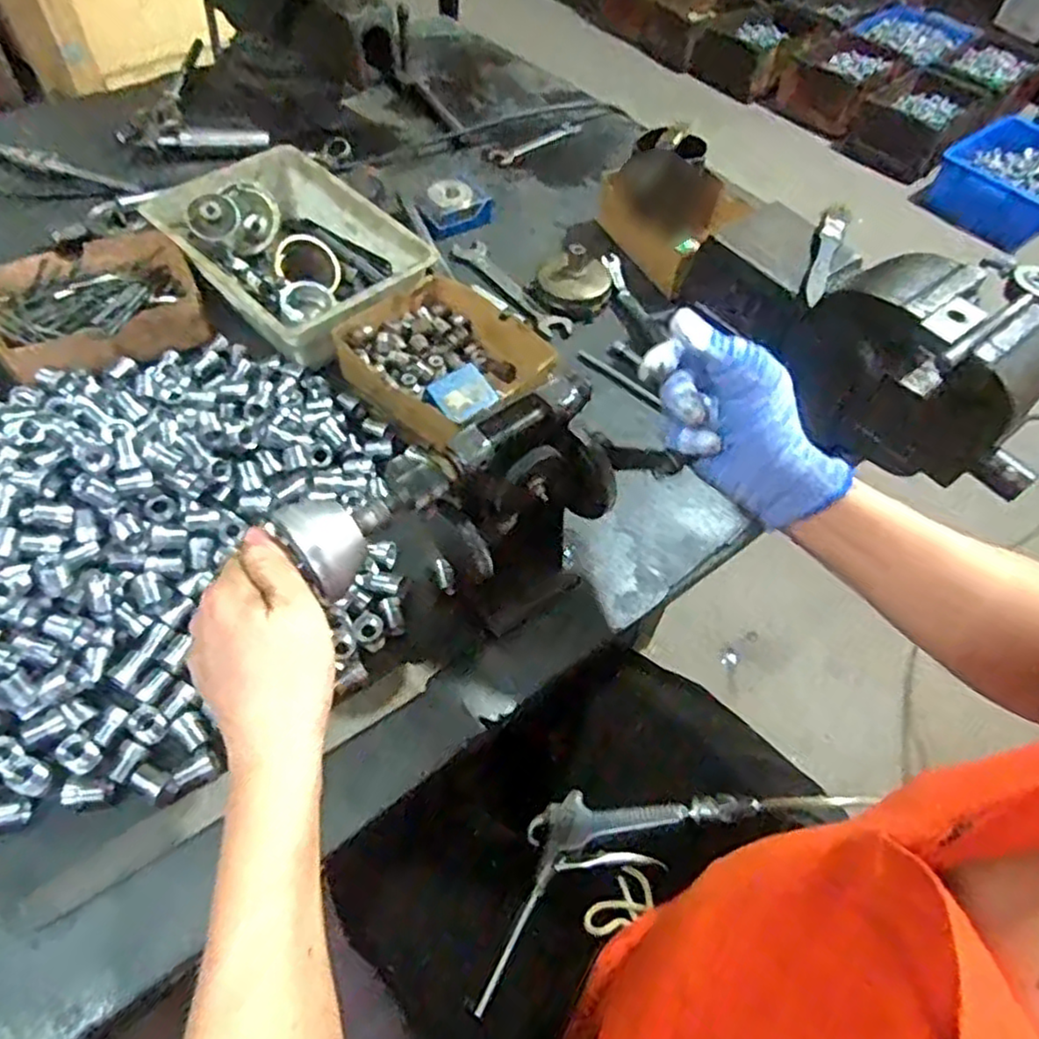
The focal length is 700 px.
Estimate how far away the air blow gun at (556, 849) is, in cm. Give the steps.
Endpoints: (471, 1015), (758, 800)
True span ≈ 27.5 cm
Span in the image = √((758 - 471)² + (1015 - 800)²) = 359 px
Distance from the camera = focal length · true span / span in the image = 700 · 27.5 / 359 = 53.6 cm
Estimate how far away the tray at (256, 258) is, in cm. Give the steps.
Endpoints: (161, 190), (330, 359)
True span ≈ 23.3 cm
Span in the image = √((330 - 161)² + (359 - 190)²) = 239 px
Distance from the camera = focal length · true span / span in the image = 700 · 23.3 / 239 = 68.2 cm
